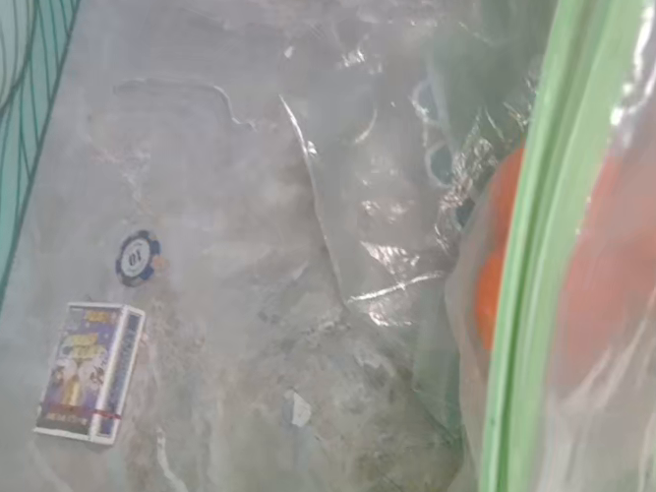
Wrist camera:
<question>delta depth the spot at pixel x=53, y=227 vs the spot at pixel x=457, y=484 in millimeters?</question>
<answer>261 millimeters</answer>
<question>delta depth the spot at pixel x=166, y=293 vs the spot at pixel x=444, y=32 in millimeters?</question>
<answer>72 millimeters</answer>
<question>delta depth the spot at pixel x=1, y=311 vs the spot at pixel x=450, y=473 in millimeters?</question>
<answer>278 millimeters</answer>
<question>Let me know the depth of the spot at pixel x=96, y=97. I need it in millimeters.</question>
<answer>615 millimeters</answer>
